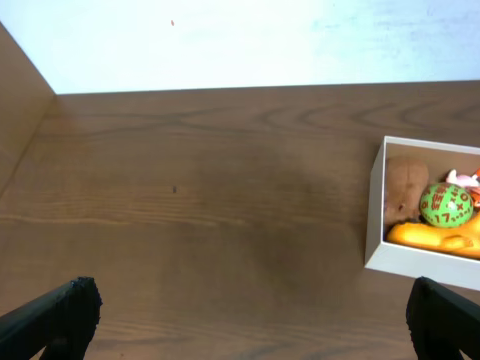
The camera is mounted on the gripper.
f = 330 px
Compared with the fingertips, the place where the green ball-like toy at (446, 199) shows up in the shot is higher.
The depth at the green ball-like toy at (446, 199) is 44.1cm.
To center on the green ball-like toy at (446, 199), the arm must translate right.
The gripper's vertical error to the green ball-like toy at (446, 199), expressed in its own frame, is 14.5cm down.
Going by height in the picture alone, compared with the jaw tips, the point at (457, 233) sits higher.
